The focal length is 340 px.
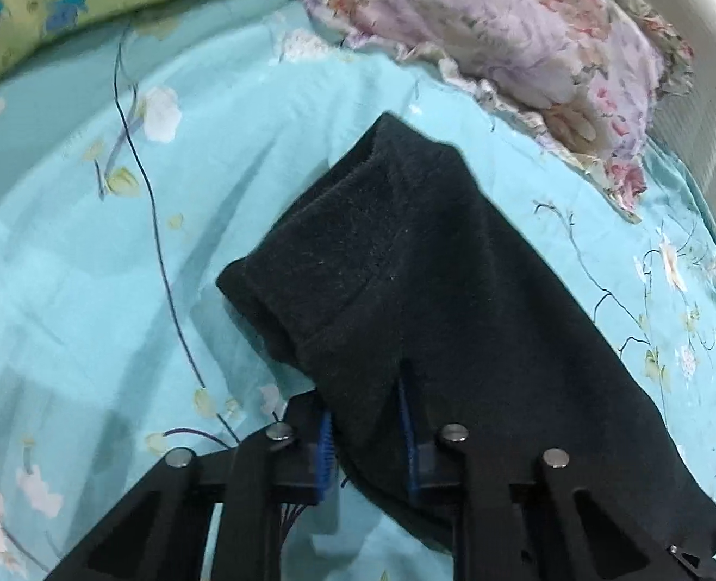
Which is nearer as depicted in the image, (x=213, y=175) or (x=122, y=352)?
(x=122, y=352)

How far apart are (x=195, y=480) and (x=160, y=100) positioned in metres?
0.18

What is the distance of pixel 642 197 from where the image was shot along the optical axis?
1.136 ft

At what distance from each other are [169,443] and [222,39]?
0.23m

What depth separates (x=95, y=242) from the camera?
0.359ft

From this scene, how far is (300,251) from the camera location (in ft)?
0.38

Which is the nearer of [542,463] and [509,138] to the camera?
[542,463]

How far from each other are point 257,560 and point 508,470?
0.06 meters

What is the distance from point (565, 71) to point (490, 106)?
0.330ft

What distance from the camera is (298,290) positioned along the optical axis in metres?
0.11

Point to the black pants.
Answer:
[417,265]

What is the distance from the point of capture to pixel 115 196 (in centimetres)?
11.9

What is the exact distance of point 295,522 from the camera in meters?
0.10

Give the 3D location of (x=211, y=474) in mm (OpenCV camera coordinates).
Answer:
(-36, 45, 68)

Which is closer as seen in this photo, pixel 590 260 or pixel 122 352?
pixel 122 352

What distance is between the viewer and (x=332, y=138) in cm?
17.7

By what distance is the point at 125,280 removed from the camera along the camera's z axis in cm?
11.1

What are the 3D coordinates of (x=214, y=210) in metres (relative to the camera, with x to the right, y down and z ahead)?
(-0.065, -0.035, 0.138)
